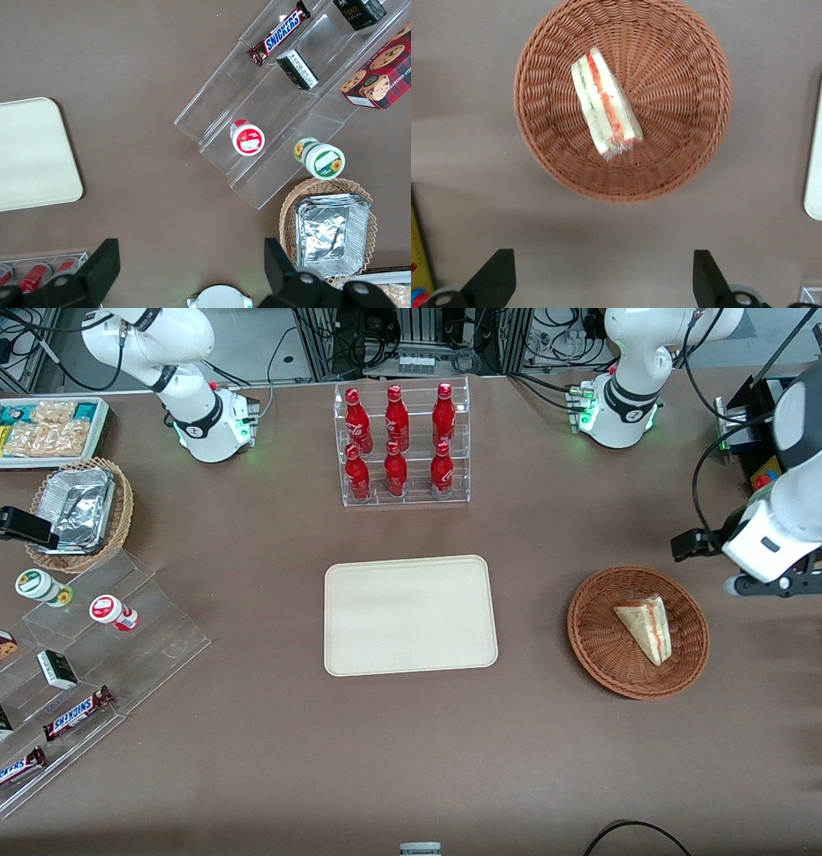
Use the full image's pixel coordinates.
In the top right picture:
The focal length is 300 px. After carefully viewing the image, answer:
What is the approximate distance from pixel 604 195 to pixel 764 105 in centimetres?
27.9

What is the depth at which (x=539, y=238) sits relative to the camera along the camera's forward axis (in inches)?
21.64

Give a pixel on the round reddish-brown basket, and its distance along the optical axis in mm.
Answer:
(682, 50), 422 mm

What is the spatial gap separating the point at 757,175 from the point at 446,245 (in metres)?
0.563

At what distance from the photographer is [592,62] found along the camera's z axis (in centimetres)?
40.0

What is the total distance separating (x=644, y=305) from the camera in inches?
23.01

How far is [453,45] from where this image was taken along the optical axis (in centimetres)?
45.2

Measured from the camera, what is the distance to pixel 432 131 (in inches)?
19.52

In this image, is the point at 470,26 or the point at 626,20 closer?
the point at 626,20

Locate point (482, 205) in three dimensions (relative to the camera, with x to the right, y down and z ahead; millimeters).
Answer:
(-233, 90, 534)

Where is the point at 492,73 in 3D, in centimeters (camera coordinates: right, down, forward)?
(-18.5, -12.1, 46.1)

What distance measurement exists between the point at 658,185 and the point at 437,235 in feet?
1.360

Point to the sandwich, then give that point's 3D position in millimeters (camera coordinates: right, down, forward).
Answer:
(605,104), at (-13, -60, 368)

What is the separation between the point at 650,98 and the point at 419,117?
0.365 m

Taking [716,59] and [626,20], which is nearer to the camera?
[716,59]

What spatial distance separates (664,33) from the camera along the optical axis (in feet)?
1.367

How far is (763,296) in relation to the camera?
0.563 m

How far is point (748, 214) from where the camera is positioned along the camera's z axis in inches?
20.09

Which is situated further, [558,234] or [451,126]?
[558,234]
